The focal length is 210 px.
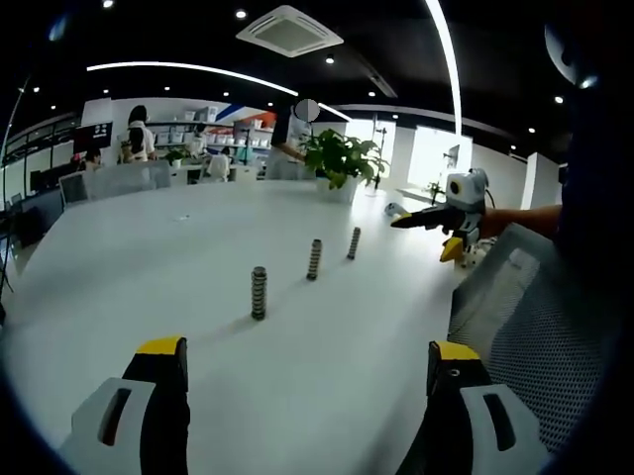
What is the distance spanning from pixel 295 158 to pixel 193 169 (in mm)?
2058

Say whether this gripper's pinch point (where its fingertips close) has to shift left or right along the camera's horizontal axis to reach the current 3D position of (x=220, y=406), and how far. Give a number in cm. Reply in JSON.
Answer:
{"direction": "left", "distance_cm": 7.1}

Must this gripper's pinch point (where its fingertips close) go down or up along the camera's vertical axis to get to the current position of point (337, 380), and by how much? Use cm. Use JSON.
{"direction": "down", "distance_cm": 5.5}

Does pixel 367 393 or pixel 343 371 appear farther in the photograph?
pixel 343 371

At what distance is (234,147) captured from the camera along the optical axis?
3810 mm

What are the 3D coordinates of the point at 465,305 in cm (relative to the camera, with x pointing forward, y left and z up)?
(26.1, -24.2, -9.6)

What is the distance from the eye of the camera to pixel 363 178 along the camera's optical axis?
913 mm

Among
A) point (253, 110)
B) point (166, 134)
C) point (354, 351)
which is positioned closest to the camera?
point (354, 351)

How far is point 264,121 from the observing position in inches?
196.76

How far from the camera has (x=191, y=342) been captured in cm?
15.6

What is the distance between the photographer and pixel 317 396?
5.22 inches

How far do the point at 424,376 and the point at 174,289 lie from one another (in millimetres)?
297

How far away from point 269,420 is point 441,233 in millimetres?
812

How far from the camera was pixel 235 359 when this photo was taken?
0.501ft

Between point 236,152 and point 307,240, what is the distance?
4.204 metres

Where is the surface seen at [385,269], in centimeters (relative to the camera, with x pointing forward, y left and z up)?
(35.9, -12.9, -4.4)

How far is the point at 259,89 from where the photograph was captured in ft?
14.491

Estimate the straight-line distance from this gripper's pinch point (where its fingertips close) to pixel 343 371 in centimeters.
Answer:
7.1

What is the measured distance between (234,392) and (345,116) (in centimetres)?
667.3

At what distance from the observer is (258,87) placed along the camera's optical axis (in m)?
4.356

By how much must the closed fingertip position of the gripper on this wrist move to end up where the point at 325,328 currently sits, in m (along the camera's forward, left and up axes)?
(0.094, -0.009, -0.029)

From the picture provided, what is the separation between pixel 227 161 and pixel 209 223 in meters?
2.573

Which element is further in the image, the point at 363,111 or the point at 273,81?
the point at 363,111

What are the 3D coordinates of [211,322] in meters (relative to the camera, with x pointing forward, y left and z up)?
(0.187, 0.105, -0.079)

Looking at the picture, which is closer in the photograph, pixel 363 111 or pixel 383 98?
pixel 383 98

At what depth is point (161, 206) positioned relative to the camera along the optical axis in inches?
21.70

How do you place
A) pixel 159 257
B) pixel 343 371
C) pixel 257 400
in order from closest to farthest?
pixel 257 400 → pixel 343 371 → pixel 159 257
